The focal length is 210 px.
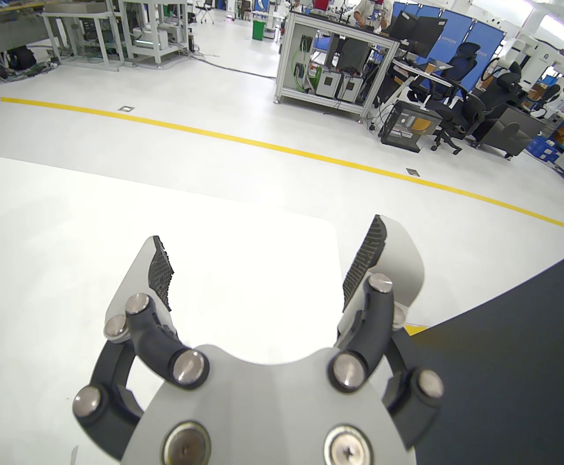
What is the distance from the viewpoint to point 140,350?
0.066 metres

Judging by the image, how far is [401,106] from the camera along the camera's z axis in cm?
215.1

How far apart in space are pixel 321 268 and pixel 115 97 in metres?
2.970

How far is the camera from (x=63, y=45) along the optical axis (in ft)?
9.785

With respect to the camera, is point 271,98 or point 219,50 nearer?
point 271,98

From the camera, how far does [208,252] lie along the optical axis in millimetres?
354

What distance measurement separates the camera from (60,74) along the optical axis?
8.390ft

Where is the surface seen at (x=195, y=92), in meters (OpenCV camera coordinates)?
(-0.939, -1.650, 2.542)

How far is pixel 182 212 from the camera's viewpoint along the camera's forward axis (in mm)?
403

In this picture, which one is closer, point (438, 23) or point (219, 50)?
point (438, 23)

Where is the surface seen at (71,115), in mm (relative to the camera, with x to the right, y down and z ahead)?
(-1879, -1051, 1875)

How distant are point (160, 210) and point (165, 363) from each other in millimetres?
389

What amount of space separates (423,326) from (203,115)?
2498 millimetres

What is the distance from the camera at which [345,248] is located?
4.216 feet

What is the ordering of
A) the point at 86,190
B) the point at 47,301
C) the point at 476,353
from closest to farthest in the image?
the point at 47,301
the point at 86,190
the point at 476,353

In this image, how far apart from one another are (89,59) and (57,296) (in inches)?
174.56

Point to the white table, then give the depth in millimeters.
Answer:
[220,263], 343 millimeters

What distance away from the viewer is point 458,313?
1.120 m
